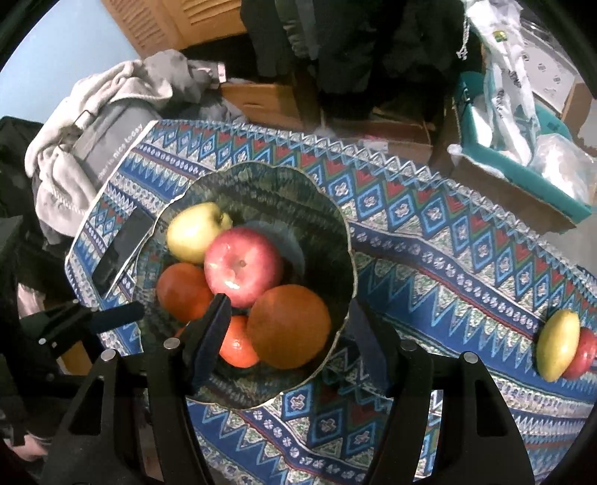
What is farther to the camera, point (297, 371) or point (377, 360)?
point (297, 371)

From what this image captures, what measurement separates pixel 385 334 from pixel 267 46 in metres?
0.57

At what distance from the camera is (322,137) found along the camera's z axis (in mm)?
266

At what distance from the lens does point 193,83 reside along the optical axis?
22.08 inches

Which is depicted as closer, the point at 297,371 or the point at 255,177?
the point at 297,371

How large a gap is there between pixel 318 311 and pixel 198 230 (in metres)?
0.14

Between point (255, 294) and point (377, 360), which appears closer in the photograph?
point (377, 360)

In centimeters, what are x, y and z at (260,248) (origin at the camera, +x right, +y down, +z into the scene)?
(-2.3, 0.6, 18.7)

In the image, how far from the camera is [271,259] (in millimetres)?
186

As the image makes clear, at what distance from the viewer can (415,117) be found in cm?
53.3

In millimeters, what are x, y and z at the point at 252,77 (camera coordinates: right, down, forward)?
(-135, -605, 684)

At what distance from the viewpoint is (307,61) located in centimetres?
39.3

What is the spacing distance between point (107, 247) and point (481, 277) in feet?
1.77

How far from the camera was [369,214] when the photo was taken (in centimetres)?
22.5

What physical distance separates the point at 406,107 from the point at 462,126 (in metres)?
0.34

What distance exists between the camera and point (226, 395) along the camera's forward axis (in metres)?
0.19

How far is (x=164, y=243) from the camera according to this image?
0.27 meters
